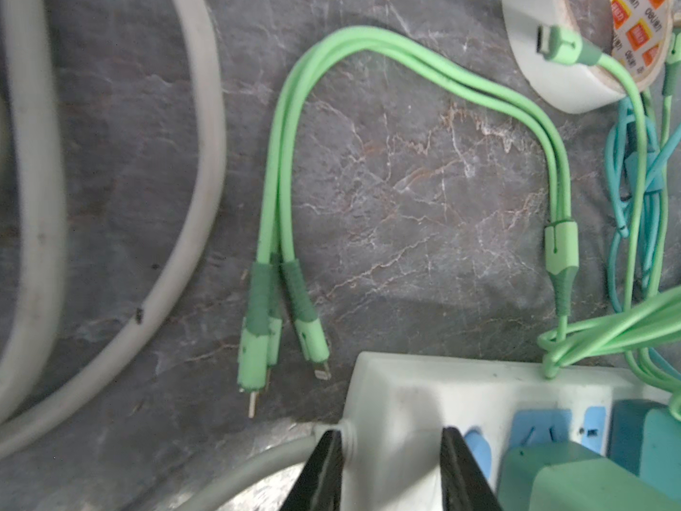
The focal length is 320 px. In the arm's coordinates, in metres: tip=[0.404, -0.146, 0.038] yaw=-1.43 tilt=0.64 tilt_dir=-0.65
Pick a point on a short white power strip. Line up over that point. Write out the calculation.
Short white power strip: pixel (412, 395)
Going straight down, the gripper lands at: (386, 447)
Error right in the image ≈ 0.005 m
Error up in the image ≈ 0.018 m
Image right, in the arm's axes = (cos(yaw), sin(yaw)) = (cos(-1.43), sin(-1.43)) = (0.140, -0.990)
Image up, in the arm's axes = (-sin(yaw), cos(yaw)) = (0.990, 0.140)
Move = error right × image right + error up × image up = 0.005 × (0.140, -0.990) + 0.018 × (0.990, 0.140) = (0.019, -0.002) m
Goal = tip + move = (0.404, -0.146) + (0.019, -0.002) = (0.423, -0.148) m
Distance to move = √(0.019² + (-0.002)²) = 0.019 m
Already lined up (within 0.02 m)? 0.019 < 0.02, so yes
